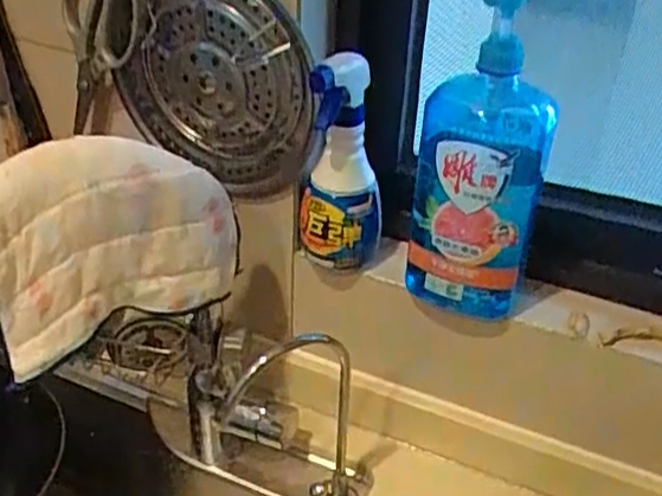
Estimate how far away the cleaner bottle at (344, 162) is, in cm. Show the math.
Opposite edges: (340, 51), (340, 270)
Actual span ≈ 20.5 cm
Apparent span = 270 - 51 = 219 px
Focal length ≈ 750 px
Distance = focal length × actual span / apparent span = 750 × 20.5 / 219 = 70.2 cm
